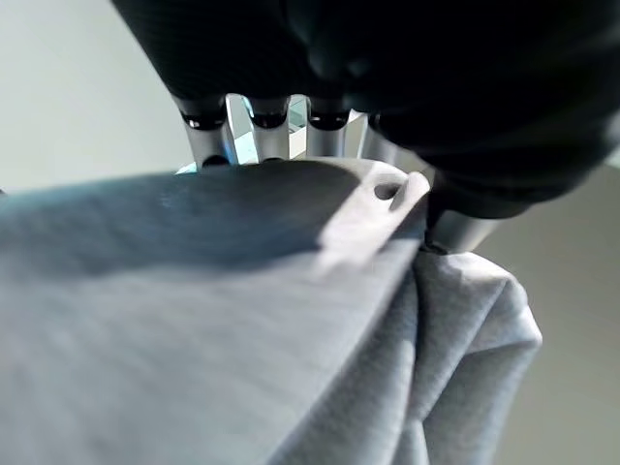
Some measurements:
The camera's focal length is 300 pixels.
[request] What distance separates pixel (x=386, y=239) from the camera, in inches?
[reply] 3.5
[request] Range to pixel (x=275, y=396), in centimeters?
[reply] 6.4
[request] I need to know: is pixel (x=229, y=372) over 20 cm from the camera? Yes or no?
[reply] no
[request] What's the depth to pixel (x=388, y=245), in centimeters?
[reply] 8.8
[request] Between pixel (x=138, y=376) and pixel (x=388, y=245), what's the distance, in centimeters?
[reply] 7.1
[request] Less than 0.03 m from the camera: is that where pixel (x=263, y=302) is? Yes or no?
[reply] no
